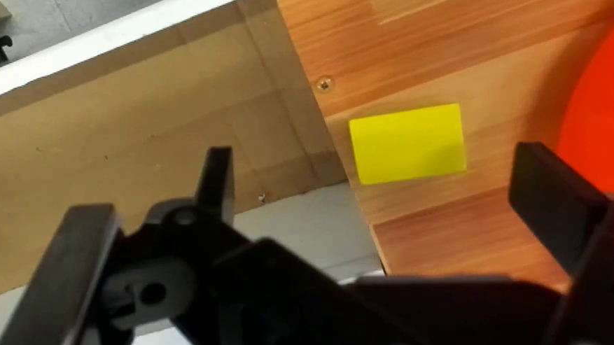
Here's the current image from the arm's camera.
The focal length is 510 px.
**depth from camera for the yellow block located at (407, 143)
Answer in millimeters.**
225

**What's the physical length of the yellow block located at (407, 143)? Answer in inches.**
1.9

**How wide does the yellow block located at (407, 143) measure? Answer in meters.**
0.032

